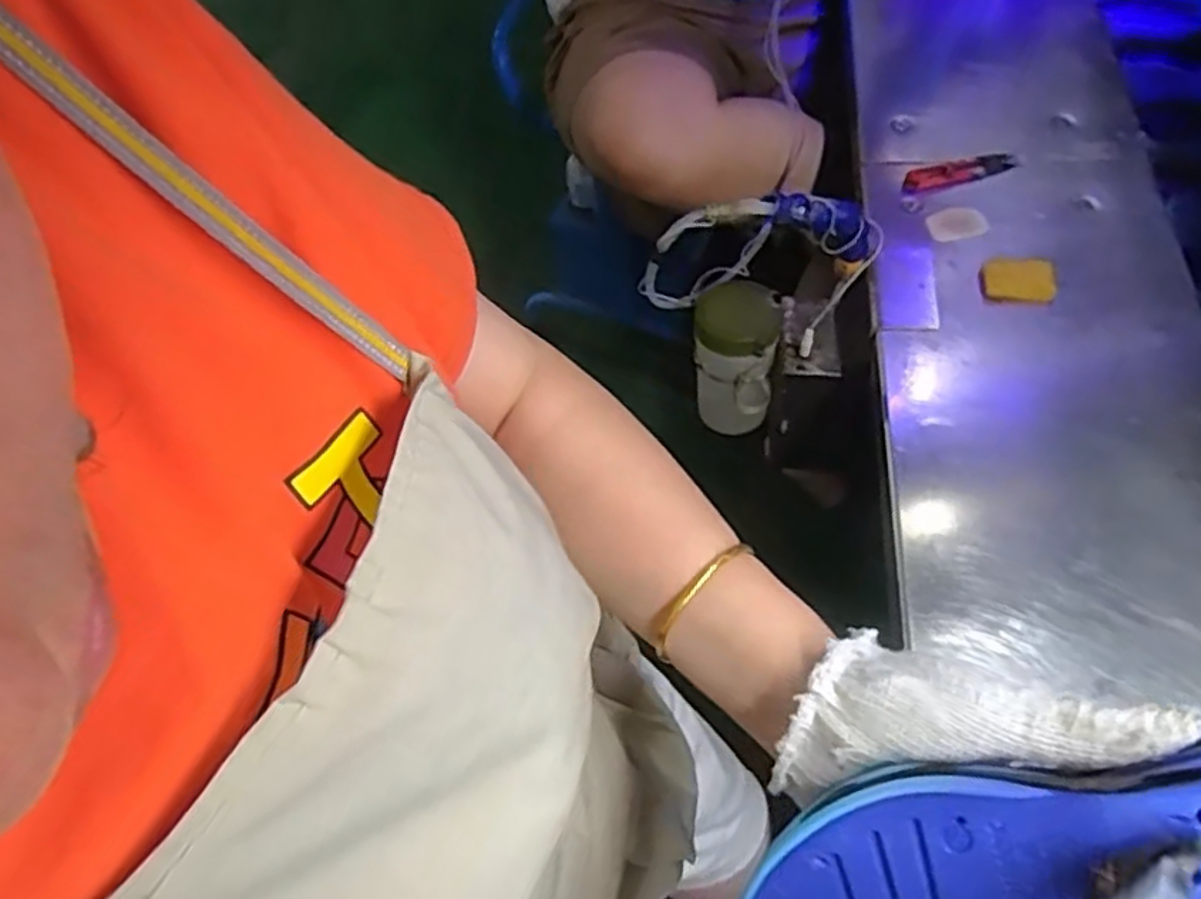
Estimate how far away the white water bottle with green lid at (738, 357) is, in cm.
75.5
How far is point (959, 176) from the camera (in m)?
0.719
